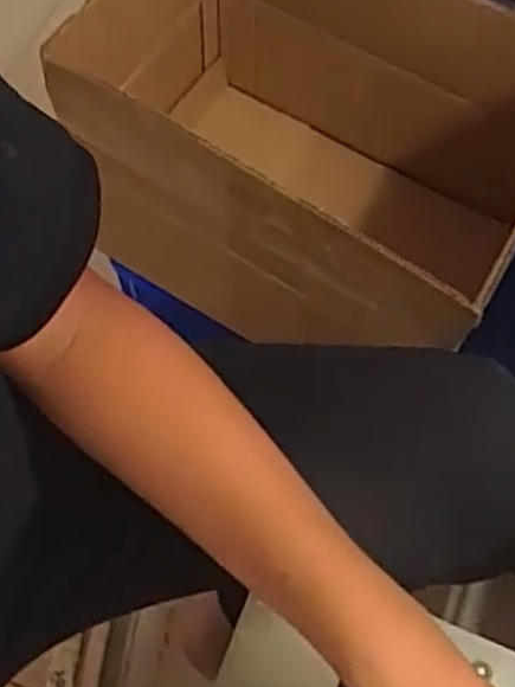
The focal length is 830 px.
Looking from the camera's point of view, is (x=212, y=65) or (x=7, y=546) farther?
(x=212, y=65)

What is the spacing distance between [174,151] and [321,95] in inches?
15.26

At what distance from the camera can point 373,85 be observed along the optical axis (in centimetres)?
99.2

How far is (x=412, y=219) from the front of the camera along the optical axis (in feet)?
3.733

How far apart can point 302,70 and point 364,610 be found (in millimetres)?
837

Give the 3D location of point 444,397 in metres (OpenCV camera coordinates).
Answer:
(0.111, 0.031, 0.501)

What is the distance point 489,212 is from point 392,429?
635 millimetres

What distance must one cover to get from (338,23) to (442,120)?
0.172 metres

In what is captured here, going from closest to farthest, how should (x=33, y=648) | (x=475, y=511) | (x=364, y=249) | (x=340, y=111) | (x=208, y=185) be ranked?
(x=33, y=648) < (x=475, y=511) < (x=364, y=249) < (x=208, y=185) < (x=340, y=111)

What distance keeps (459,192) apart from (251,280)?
1.228 ft

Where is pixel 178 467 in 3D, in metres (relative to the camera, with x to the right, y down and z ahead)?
(-0.037, 0.056, 0.393)

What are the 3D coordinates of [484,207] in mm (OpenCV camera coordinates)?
(296, -177, 1070)

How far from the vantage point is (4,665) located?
1.489 ft

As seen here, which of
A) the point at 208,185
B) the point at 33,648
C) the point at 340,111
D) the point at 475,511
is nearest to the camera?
the point at 33,648

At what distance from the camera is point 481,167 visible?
39.80 inches

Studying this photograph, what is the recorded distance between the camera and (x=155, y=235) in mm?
891

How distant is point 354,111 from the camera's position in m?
1.056

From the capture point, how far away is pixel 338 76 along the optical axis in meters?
1.016

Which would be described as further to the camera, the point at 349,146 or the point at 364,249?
the point at 349,146

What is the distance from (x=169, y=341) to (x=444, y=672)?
0.643ft

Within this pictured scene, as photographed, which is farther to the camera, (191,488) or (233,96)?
(233,96)

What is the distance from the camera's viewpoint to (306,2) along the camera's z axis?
93.9cm

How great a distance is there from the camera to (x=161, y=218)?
2.826ft
